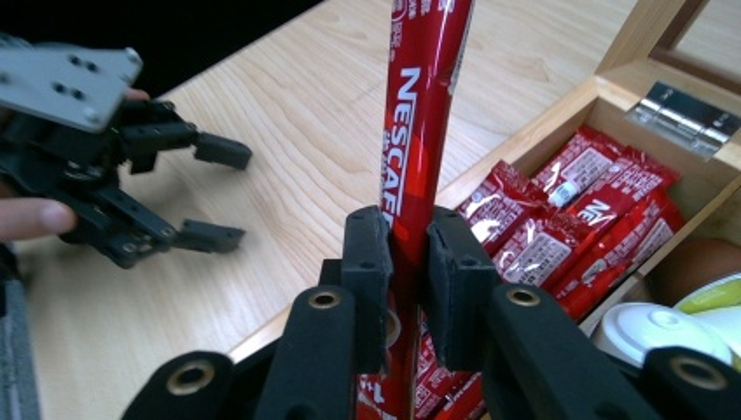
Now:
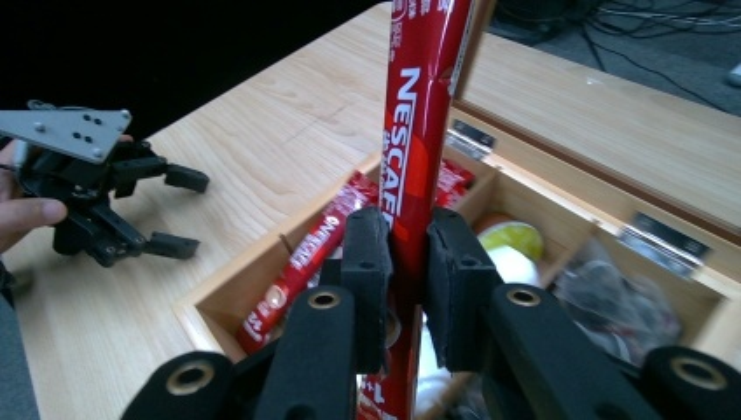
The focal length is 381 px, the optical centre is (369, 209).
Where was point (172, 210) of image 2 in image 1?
[209, 189]
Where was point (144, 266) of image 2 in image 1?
[175, 261]
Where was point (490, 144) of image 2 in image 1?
[726, 128]
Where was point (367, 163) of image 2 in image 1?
[511, 147]
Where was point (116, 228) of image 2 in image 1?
[133, 217]
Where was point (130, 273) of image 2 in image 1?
[159, 270]
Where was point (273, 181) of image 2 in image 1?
[341, 153]
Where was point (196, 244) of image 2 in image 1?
[241, 234]
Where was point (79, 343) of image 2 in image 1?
[97, 357]
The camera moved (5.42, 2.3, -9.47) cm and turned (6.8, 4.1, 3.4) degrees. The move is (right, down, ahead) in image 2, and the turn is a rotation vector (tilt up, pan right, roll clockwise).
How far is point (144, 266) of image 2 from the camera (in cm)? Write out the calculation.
Same point in image 1: (175, 261)
Lens distortion: small
Corrected for the turn = (175, 261) rotated by (-6.8, -4.1, -3.4) degrees = (139, 324)
Disparity in y = 324 - 266 = 58 px
Pixels from centre = 324 - 209 = 115 px
Depth = (focal length * move down - pixels from centre * move ahead) / disparity = (381 * 2.3 - 115 * (-9.47)) / 58 = (876.3 - (-1089.05)) / 58 = 1965.35 / 58 = 33.9 cm
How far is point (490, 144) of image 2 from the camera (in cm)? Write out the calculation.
Same point in image 1: (726, 128)
Lens distortion: small
Corrected for the turn = (726, 128) rotated by (-6.8, -4.1, -3.4) degrees = (668, 159)
Disparity in x = 668 - 490 = 178 px
Pixels from centre = 668 - 369 = 299 px
Depth = (focal length * move right - pixels from centre * move ahead) / disparity = (381 * 5.42 - 299 * (-9.47)) / 178 = (2065.02 - (-2831.53)) / 178 = 4896.55 / 178 = 27.5 cm
